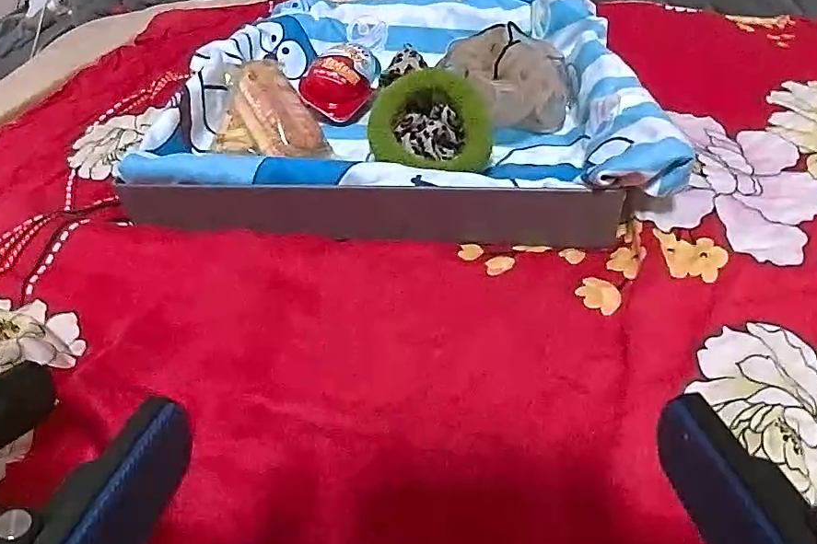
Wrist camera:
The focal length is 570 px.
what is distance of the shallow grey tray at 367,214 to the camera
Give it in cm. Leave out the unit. 29.9
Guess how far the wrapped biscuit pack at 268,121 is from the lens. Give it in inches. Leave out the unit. 13.2
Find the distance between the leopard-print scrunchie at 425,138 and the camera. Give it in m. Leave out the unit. 0.335
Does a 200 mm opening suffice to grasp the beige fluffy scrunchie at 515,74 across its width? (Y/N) Y.
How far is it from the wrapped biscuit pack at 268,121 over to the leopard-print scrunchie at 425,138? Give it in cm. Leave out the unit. 9.8
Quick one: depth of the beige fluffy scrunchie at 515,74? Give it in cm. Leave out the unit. 34.2
